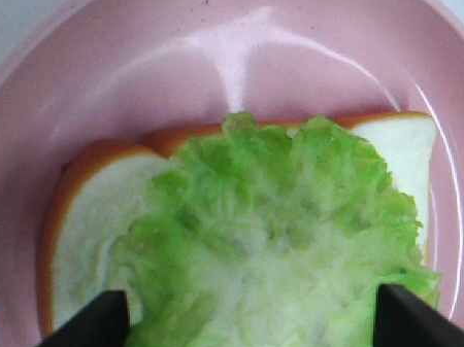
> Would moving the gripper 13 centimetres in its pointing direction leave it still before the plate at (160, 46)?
Nope.
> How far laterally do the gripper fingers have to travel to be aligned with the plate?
2.5 centimetres to the left.
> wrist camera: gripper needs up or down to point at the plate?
Up.
